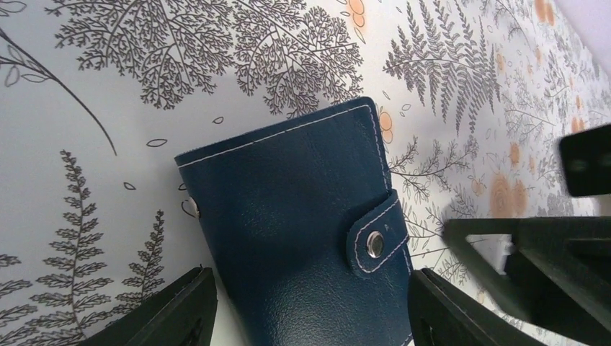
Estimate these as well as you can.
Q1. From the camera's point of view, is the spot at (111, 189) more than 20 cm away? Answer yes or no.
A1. no

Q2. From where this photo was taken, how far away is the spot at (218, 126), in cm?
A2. approximately 10.6 cm

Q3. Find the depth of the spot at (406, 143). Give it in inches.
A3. approximately 6.8 in

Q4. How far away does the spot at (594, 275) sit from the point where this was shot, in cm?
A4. approximately 12.4 cm

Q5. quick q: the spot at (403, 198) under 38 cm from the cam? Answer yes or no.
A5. yes

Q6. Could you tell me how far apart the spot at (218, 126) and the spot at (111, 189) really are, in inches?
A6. approximately 1.5 in

